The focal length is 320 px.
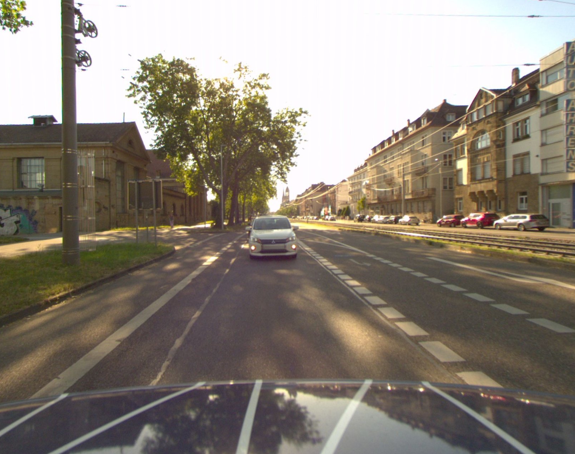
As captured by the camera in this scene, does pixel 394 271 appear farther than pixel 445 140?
No

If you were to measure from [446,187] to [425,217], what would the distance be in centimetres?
565

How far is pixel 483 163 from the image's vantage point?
3980cm

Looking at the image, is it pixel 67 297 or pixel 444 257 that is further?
pixel 444 257

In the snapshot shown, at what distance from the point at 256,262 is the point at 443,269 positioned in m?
5.64

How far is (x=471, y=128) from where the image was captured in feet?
136

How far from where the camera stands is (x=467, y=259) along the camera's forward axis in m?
10.9

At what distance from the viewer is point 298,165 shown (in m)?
45.8

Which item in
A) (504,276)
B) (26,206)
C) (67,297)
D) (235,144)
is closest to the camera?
(67,297)

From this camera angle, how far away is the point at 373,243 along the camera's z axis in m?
16.6

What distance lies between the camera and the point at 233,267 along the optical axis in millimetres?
10233

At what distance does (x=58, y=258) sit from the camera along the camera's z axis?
10445 millimetres

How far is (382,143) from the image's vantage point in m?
75.8

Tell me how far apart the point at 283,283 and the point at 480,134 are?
4174 cm

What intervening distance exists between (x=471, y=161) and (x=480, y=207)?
5674 millimetres

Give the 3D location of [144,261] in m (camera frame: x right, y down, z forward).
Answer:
(-4.69, 1.12, 10.14)

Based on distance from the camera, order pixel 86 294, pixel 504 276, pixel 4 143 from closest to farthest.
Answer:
pixel 86 294 < pixel 504 276 < pixel 4 143

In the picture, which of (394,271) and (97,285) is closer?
(97,285)

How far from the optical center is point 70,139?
8596 millimetres

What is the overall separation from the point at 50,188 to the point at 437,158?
52.3 m

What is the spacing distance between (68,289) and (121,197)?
27.7 metres

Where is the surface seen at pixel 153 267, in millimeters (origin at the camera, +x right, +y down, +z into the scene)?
(-4518, 1349, 10489)

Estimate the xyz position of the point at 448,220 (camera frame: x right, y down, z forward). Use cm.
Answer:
(1894, -78, 4063)
